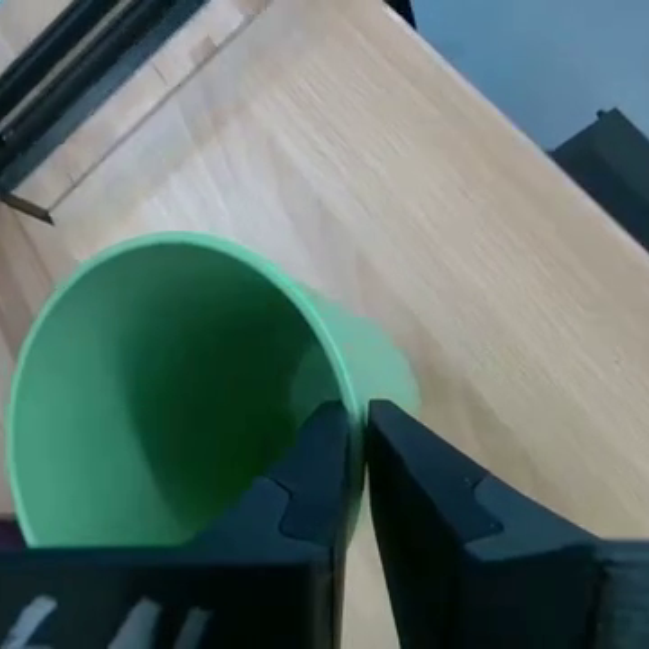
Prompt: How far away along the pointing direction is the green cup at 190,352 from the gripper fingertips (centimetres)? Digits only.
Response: 5.0

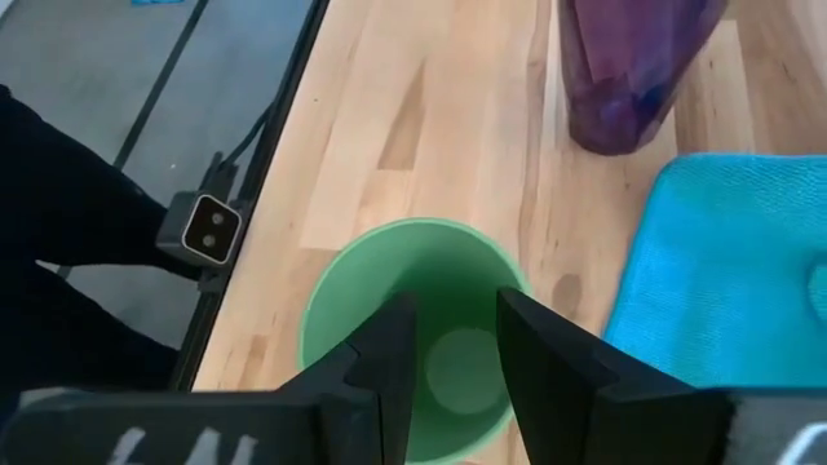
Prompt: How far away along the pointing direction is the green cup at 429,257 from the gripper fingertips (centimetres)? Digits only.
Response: 7.2

